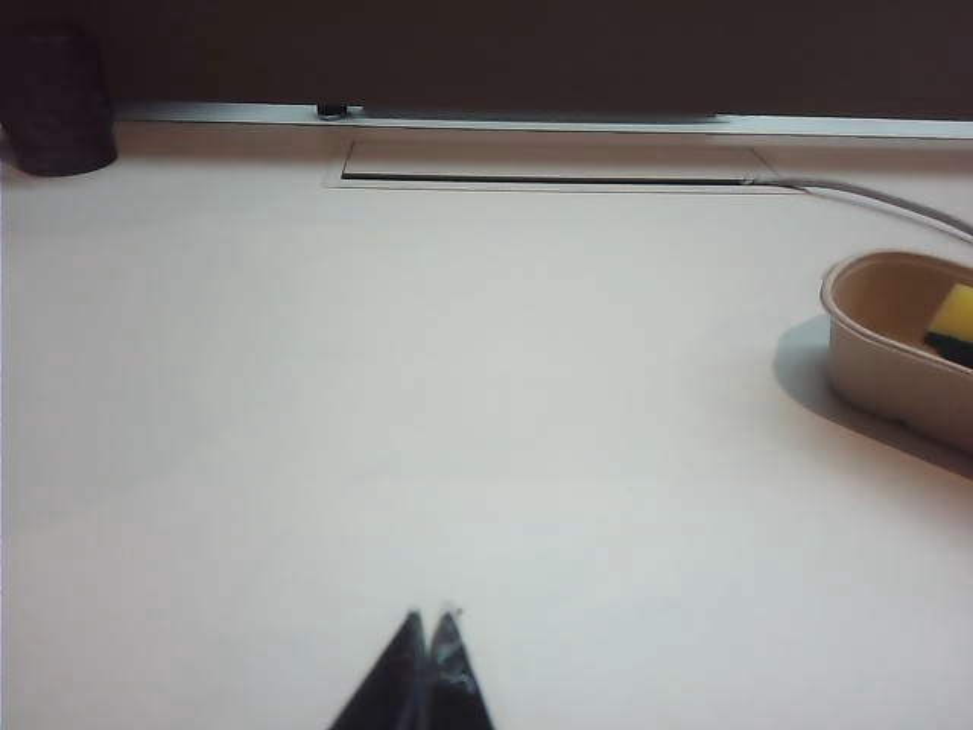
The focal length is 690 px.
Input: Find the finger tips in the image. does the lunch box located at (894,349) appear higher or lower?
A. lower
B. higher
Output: B
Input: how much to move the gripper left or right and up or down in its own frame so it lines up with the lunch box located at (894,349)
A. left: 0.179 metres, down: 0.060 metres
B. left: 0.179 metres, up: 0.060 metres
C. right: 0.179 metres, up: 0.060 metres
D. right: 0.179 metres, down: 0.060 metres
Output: D
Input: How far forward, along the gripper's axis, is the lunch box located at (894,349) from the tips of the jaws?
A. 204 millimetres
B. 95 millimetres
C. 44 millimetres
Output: A
